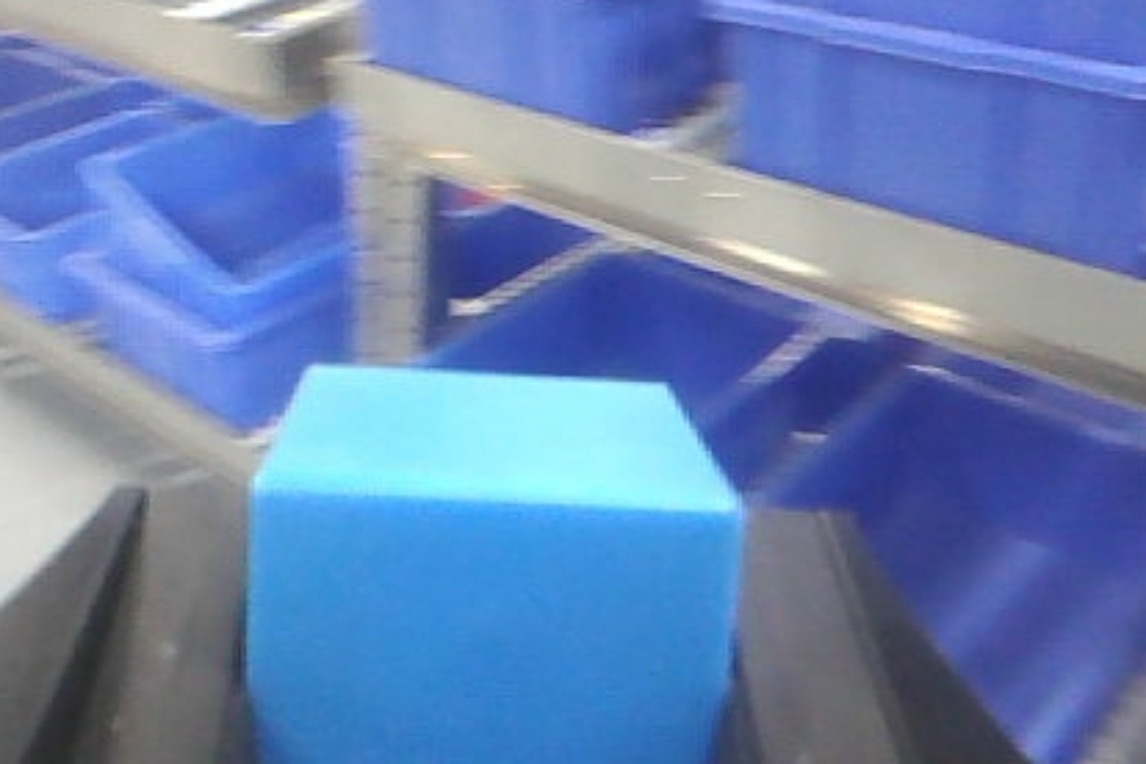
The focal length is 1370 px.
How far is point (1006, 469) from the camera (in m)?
1.699
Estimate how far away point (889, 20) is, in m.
0.965
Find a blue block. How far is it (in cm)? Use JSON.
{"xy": [494, 557], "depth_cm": 9.2}
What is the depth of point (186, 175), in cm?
220.2
